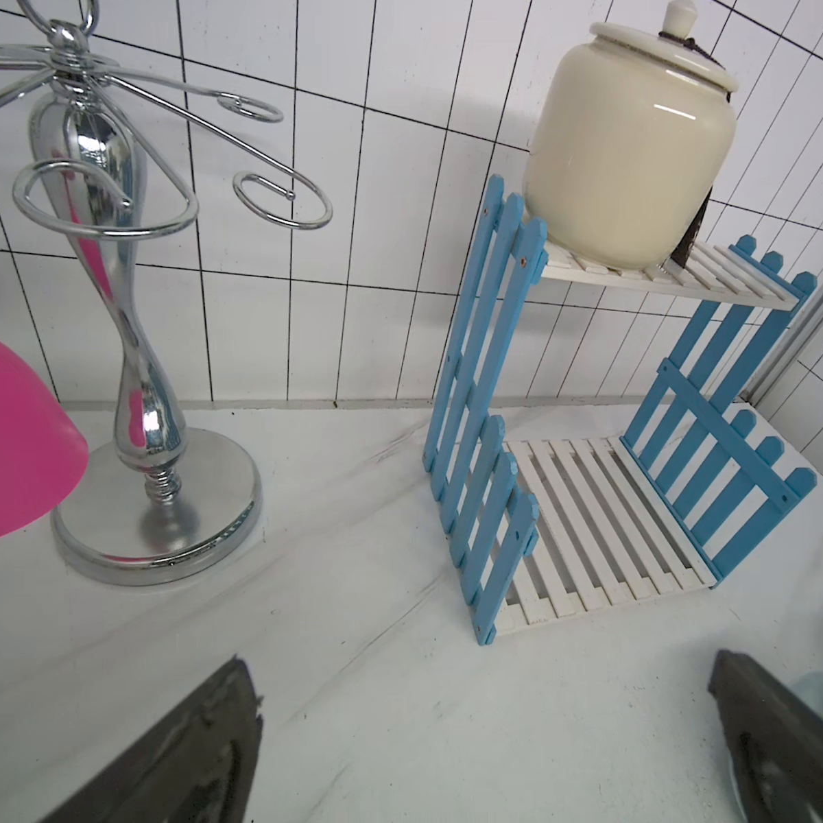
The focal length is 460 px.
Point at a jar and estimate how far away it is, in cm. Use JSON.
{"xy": [638, 121], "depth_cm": 26.4}
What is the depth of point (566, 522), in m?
0.514
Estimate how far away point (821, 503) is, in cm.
70.0
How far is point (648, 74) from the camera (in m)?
0.257
